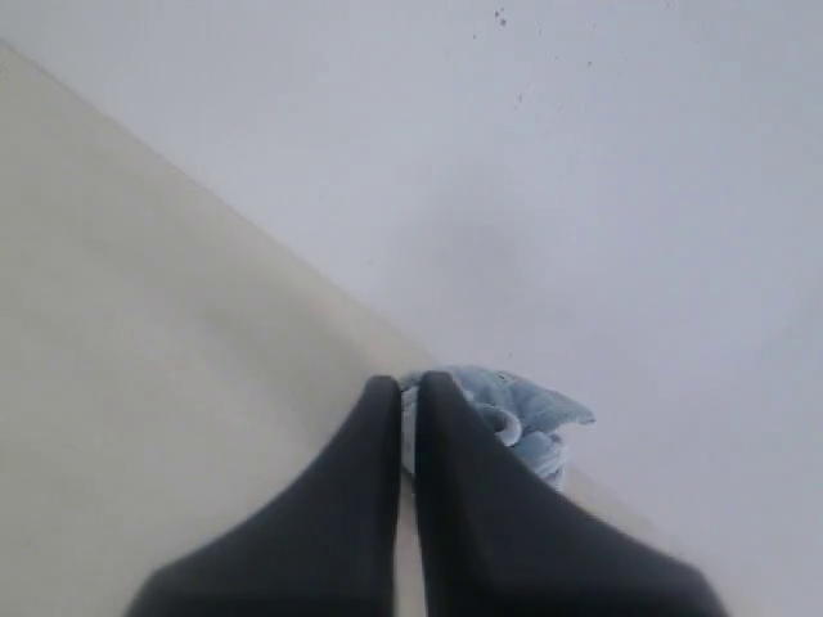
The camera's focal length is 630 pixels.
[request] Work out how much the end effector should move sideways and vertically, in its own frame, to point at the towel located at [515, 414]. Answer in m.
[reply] right by 0.091 meters, then down by 0.231 meters
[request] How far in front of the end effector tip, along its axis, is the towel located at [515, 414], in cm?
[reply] about 37.4 centimeters
